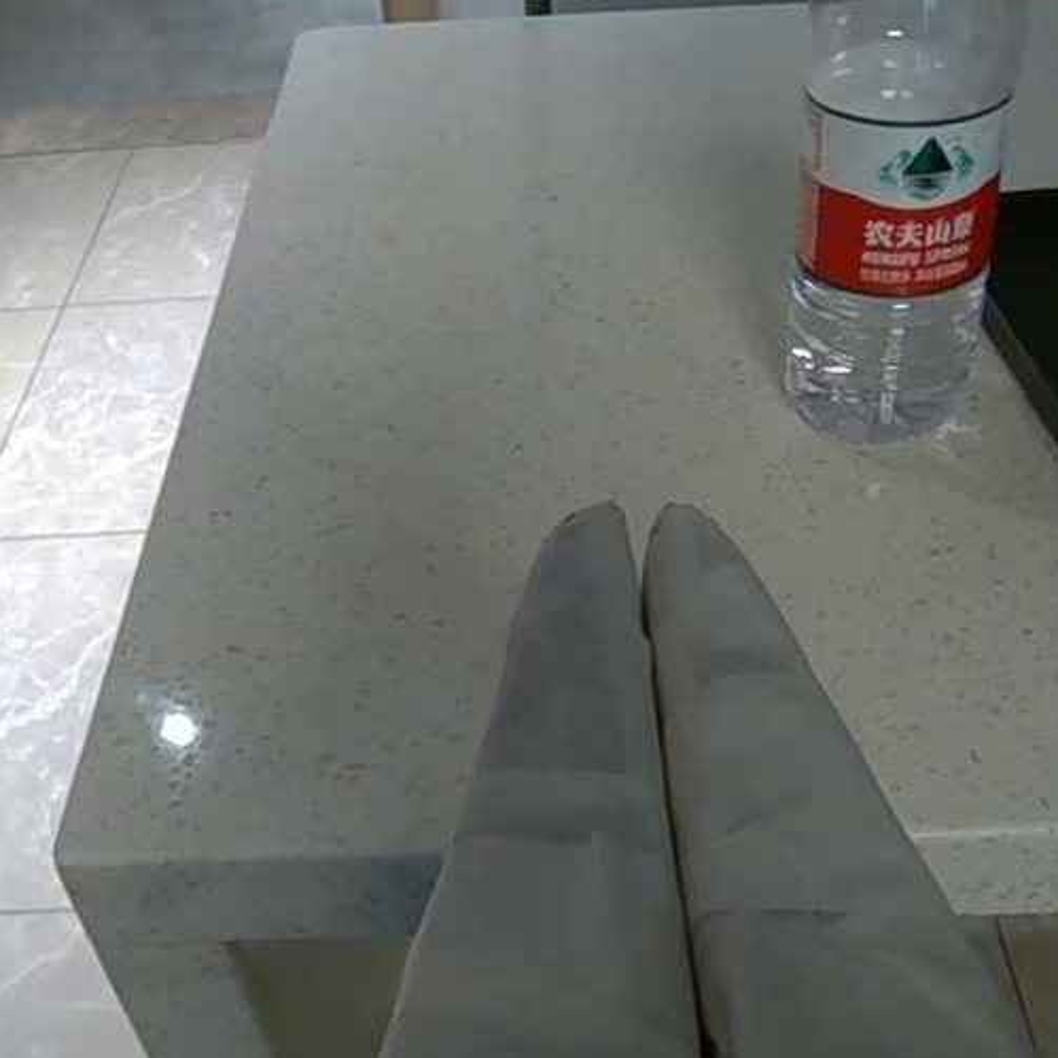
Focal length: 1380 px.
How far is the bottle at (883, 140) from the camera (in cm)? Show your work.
Actual span ≈ 6.0 cm
Edges: (805, 135), (1002, 148)
Span in the image = sqrt((1002 - 805)^2 + (148 - 135)^2) = 197 px
Depth = focal length * actual span / span in the image = 1380 * 6.0 / 197 = 42.0 cm
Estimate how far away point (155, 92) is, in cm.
337.2
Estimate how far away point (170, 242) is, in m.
2.702
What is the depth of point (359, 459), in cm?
50.7
